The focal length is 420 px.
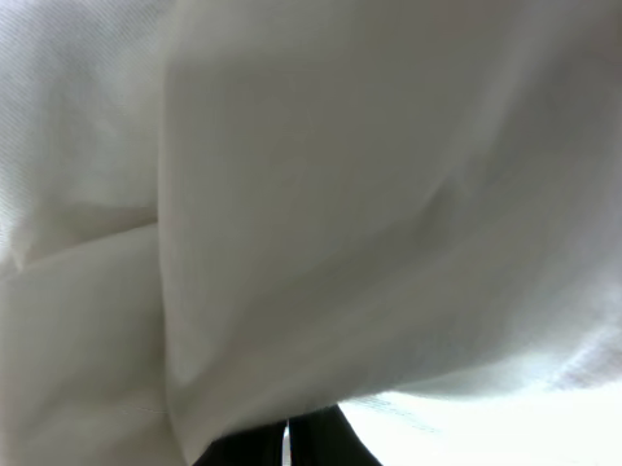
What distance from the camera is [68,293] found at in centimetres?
9.4

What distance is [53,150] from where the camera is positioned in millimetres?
93

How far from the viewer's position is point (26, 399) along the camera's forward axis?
3.68 inches

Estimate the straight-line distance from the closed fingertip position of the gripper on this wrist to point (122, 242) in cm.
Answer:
4.9

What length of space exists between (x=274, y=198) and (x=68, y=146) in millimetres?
49

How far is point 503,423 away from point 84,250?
5.29 inches

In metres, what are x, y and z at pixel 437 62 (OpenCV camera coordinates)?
(0.030, -0.041, 0.103)

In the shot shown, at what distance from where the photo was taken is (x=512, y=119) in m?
0.113

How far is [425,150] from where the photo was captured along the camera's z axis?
0.108 metres

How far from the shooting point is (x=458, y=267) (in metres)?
0.117

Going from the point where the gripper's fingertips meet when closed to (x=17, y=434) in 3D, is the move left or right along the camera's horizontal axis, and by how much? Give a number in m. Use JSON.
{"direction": "left", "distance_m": 0.062}

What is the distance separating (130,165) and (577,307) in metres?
0.133

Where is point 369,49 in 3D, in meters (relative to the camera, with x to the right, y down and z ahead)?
(0.013, -0.042, 0.098)

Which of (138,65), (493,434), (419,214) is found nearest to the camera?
(138,65)

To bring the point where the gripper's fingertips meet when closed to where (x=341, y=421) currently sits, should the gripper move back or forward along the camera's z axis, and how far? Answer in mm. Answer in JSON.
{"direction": "back", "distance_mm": 27}

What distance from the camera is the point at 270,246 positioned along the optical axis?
0.099 metres

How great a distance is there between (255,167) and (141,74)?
32mm

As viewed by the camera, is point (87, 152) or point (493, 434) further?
point (493, 434)

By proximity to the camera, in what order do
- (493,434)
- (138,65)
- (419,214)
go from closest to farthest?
(138,65), (419,214), (493,434)

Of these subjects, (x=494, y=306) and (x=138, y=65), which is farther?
(x=494, y=306)

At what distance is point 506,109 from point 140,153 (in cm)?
9.3

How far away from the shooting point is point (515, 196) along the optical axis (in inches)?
4.68

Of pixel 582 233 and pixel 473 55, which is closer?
pixel 473 55

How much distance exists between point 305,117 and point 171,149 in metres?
0.031

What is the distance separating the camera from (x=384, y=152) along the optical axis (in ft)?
0.344

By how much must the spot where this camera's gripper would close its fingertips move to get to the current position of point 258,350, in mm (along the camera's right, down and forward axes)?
(-6, -7, 2)

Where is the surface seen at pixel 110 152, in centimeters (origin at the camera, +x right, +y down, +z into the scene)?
(-4.7, -1.9, 9.5)
